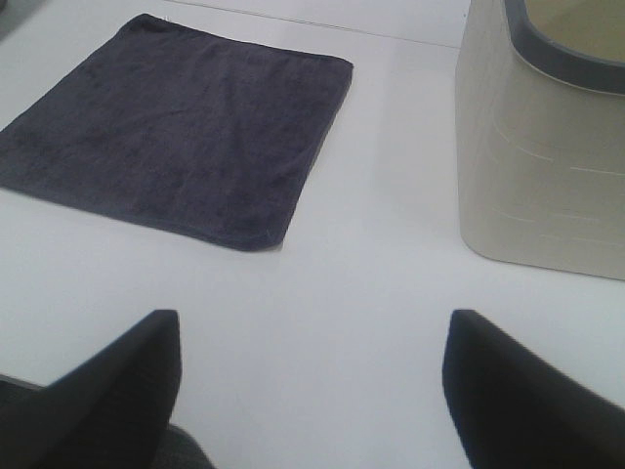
the beige bin at (542,166) depth along approach from the gripper tips = 22.8 cm
the beige bin at (542,166) L-R distance from jaws = 16.4 cm right
